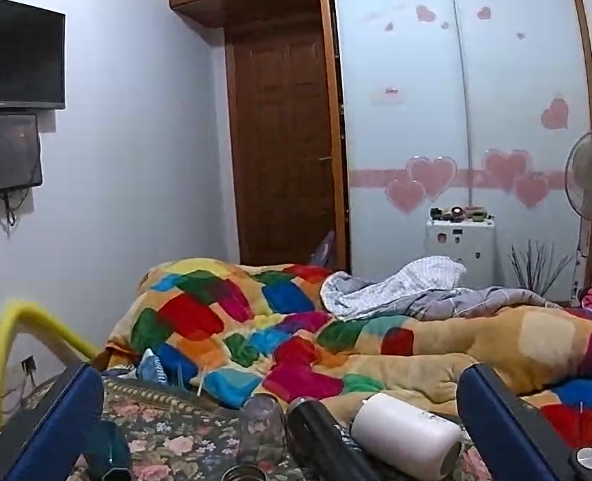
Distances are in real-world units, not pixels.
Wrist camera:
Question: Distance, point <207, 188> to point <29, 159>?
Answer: ~172.0 cm

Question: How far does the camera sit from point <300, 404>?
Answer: Its depth is about 57.0 cm.

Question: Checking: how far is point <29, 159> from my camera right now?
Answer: Roughly 138.0 cm.

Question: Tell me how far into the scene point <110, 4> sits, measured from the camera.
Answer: I'd estimate 187.4 cm.

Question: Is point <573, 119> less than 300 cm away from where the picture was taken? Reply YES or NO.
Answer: YES

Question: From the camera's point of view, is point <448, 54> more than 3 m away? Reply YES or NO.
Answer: NO

